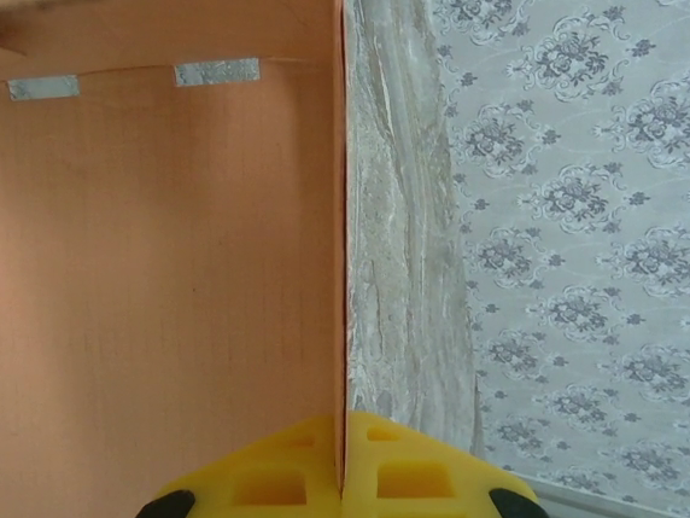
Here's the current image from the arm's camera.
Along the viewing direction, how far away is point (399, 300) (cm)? about 34.4 centimeters
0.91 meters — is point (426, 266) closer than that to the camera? yes
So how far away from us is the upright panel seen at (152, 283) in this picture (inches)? about 5.7 inches
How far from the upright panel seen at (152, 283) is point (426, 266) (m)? about 0.270 meters
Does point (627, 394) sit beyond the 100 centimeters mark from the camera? no
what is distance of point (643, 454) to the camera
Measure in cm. about 49.2 centimeters
